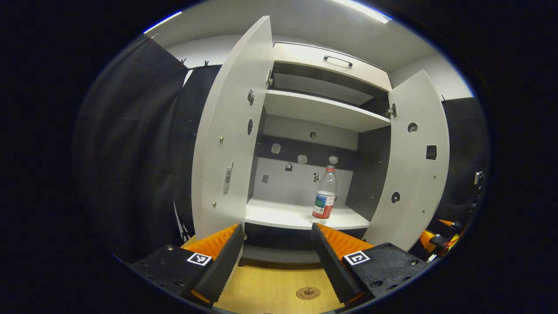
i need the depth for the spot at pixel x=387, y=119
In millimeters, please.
388 millimeters.
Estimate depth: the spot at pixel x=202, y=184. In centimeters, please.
13.4 centimeters.
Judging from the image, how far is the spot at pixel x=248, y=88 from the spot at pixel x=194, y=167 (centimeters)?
18.5 centimeters.
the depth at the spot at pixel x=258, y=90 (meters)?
0.293 meters.
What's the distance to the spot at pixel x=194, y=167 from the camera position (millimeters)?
134 millimeters.
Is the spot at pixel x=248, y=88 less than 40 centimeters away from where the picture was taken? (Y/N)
Y.
